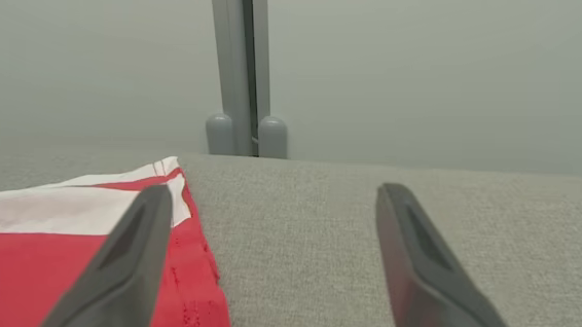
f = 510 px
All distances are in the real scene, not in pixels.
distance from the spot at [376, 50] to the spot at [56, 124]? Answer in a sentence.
A string stretched from the spot at [376, 50] to the spot at [56, 124] would measure 47.9 cm.

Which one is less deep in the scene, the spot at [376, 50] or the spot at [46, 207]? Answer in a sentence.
Checking the spot at [376, 50] against the spot at [46, 207], the one with less depth is the spot at [46, 207].

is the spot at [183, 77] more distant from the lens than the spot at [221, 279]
Yes

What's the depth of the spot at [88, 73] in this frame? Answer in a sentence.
By my estimate, the spot at [88, 73] is 68.7 cm from the camera.

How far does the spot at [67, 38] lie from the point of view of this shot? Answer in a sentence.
By my estimate, the spot at [67, 38] is 66.1 cm from the camera.

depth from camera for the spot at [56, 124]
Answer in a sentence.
In camera coordinates, the spot at [56, 124] has a depth of 74.0 cm.

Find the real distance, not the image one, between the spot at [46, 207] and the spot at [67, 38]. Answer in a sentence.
In the real scene, the spot at [46, 207] and the spot at [67, 38] are separated by 45.7 cm, point to point.

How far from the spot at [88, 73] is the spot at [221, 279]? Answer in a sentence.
The distance separating the spot at [221, 279] and the spot at [88, 73] is roughly 53.0 cm.

